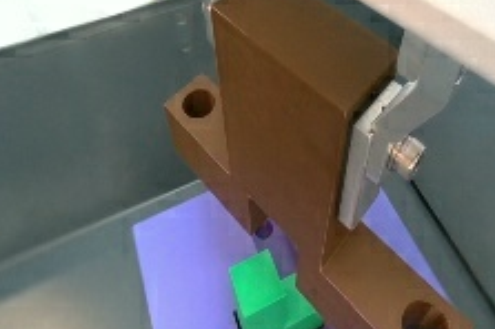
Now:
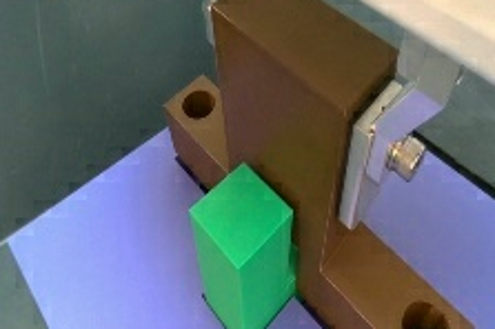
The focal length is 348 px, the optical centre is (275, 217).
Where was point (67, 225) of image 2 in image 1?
[166, 229]
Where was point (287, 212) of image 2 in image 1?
[282, 295]
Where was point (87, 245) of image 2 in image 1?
[175, 248]
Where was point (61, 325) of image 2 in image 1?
[152, 294]
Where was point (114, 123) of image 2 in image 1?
hidden
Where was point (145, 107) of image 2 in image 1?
hidden
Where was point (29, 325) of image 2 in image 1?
[135, 274]
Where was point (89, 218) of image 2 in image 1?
[179, 230]
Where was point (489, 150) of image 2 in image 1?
out of view
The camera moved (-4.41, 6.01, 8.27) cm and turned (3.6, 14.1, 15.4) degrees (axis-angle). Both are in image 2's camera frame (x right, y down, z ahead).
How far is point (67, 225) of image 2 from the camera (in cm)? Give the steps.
In image 1: (166, 229)
Lens distortion: small
With the camera's turn undone = (166, 229) rotated by (-3.6, -14.1, -15.4) degrees = (73, 298)
Disparity in y = 298 - 225 = 73 px
Pixels from centre = 298 - 217 = 81 px
Depth = (focal length * move down - pixels from centre * move ahead) / disparity = (348 * 6.01 - 81 * 8.27) / 73 = (2091.48 - 669.87) / 73 = 1421.61 / 73 = 19.5 cm
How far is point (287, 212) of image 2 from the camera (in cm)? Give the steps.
In image 1: (282, 295)
Lens distortion: small, but non-square pixels can throw off triangulation
Depth ~ 14.2 cm
